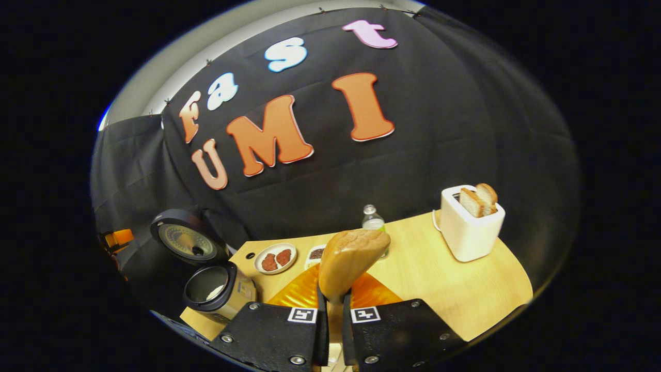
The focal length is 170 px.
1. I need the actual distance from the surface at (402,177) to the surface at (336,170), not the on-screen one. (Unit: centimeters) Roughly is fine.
26 cm.
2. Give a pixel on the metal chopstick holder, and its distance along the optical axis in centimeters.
I can't tell, because I don't see any metal chopstick holder.
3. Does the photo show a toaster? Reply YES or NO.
YES.
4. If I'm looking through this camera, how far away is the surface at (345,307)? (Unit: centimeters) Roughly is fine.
7 cm.
